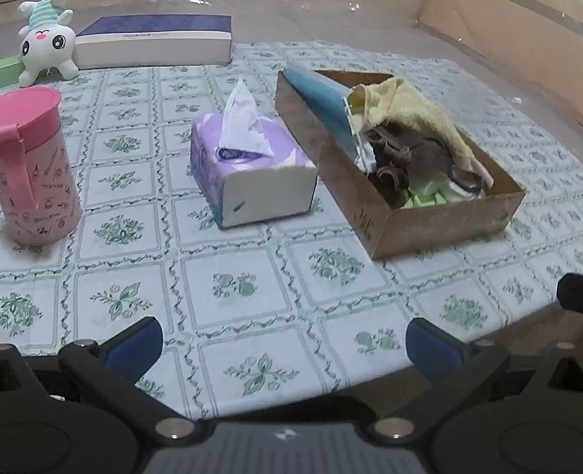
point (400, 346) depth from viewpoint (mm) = 298
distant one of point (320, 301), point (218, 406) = point (320, 301)
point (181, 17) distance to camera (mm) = 778
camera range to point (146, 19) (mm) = 745
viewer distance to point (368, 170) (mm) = 429
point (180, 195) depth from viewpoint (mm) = 395
